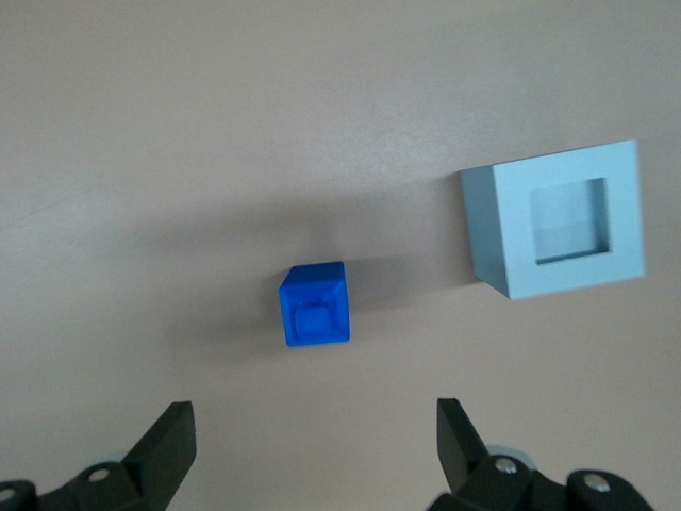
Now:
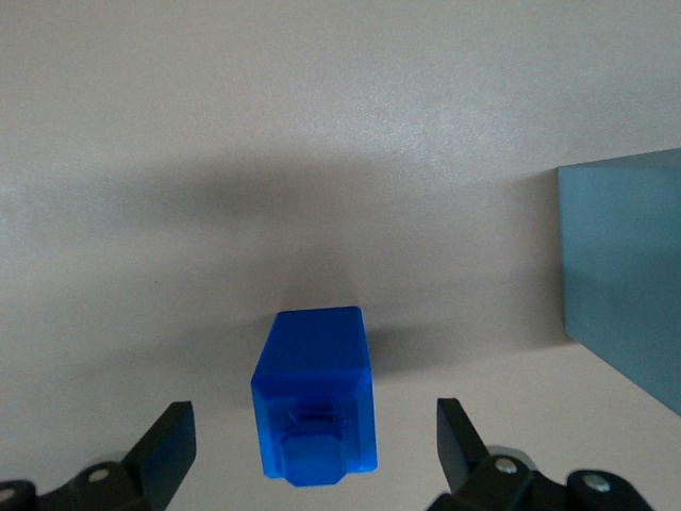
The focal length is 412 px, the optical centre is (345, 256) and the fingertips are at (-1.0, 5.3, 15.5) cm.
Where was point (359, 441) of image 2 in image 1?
[338, 321]
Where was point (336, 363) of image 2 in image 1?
[325, 279]
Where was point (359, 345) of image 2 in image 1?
[339, 273]
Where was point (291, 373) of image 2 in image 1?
[300, 284]
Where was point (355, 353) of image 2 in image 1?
[336, 275]
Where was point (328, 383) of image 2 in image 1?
[320, 287]
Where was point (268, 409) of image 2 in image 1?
[288, 303]
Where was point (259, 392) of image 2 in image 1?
[282, 293]
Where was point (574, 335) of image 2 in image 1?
[480, 277]
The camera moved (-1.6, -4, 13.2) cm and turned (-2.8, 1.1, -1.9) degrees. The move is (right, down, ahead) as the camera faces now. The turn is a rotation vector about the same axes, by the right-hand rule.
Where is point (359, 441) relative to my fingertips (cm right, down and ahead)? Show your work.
Same point in image 1: (338, 321)
Lens distortion: small
Without the rotation = (338, 321) rotated by (2.8, -1.1, 1.9) degrees = (328, 300)
Parallax in y = 300 - 441 = -141 px
Pixels from centre = 300 - 256 = 44 px
Depth = (focal length * move down - pixels from centre * move ahead) / parallax = (412 * (-4) - 44 * 13.2) / (-141) = (-1648 - 580.8) / (-141) = -2228.8 / (-141) = 15.8 cm
Right of the camera = (x - centre x) * depth / focal length = (359 - 345) * 15.8 / 412 = 0.5 cm
Down from the camera = (y - centre y) * depth / focal length = (441 - 256) * 15.8 / 412 = 7.1 cm
Offset = (right, down, depth) - fingertips = (0.5, 7.1, 15.8) - (-1.0, 5.3, 15.5) = (1.5, 1.8, 0.3) cm
Between the fingers? no
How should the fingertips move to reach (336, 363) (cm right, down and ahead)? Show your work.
Same point in image 1: (325, 279)
Lens distortion: small
Without the rotation = (325, 279) rotated by (2.8, -1.1, 1.9) degrees = (317, 258)
Parallax in y = 258 - 363 = -105 px
Pixels from centre = 258 - 256 = 2 px
Depth = (focal length * move down - pixels from centre * move ahead) / parallax = (412 * (-4) - 2 * 13.2) / (-105) = (-1648 - 26.4) / (-105) = -1674.4 / (-105) = 15.9 cm
Right of the camera = (x - centre x) * depth / focal length = (336 - 345) * 15.9 / 412 = -0.3 cm
Down from the camera = (y - centre y) * depth / focal length = (363 - 256) * 15.9 / 412 = 4.1 cm
Offset = (right, down, depth) - fingertips = (-0.3, 4.1, 15.9) - (-1.0, 5.3, 15.5) = (0.7, -1.2, 0.4) cm
Between the fingers? maybe
